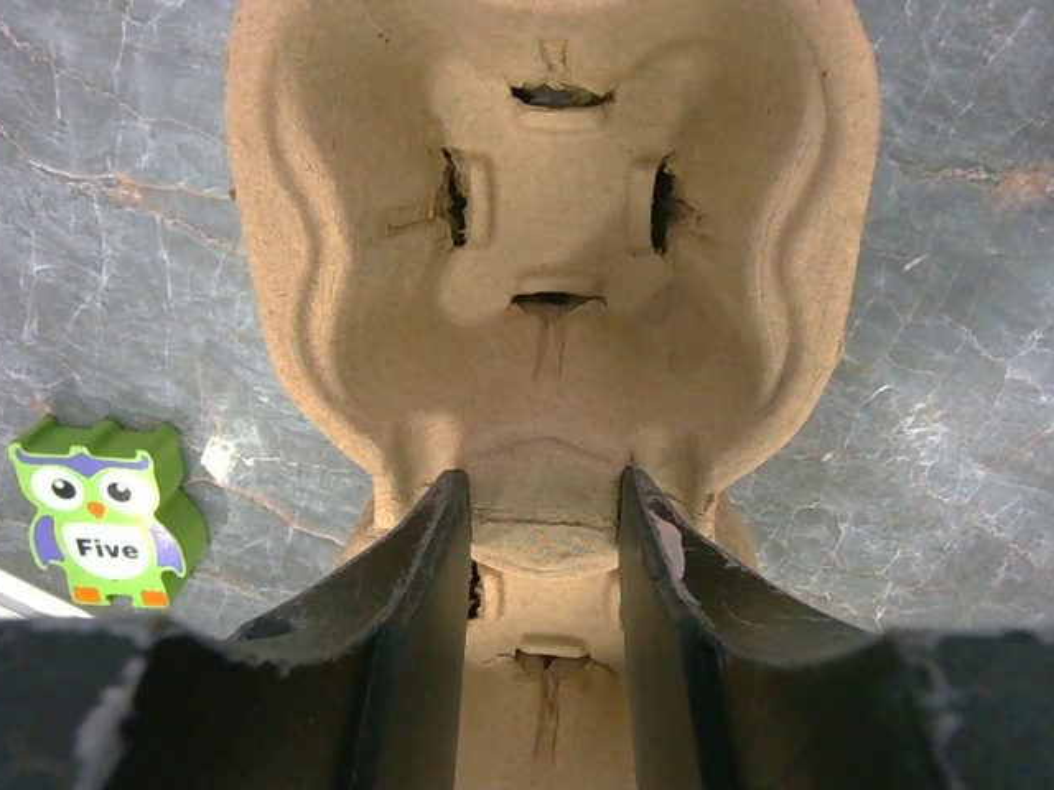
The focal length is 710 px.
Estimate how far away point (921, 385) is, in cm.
24.0
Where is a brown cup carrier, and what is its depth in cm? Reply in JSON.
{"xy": [555, 180], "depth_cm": 15.7}
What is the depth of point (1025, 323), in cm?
23.0
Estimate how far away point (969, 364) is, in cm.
23.7
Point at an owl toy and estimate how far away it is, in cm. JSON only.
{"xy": [119, 534], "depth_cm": 24.7}
